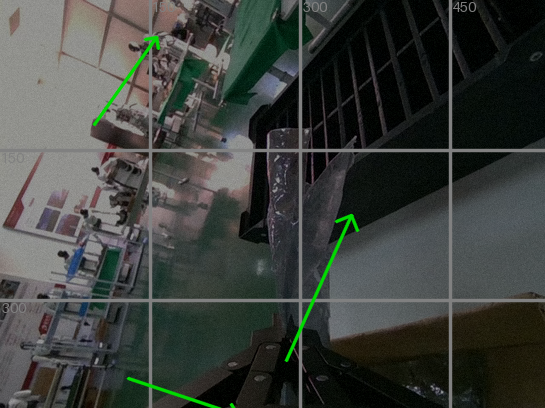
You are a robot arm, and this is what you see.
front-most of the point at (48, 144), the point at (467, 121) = the point at (467, 121)
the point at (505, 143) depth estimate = 418 mm
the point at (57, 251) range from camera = 6372 mm
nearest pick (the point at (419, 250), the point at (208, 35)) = the point at (419, 250)
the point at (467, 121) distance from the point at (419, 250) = 200 mm
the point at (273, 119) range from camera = 780 mm
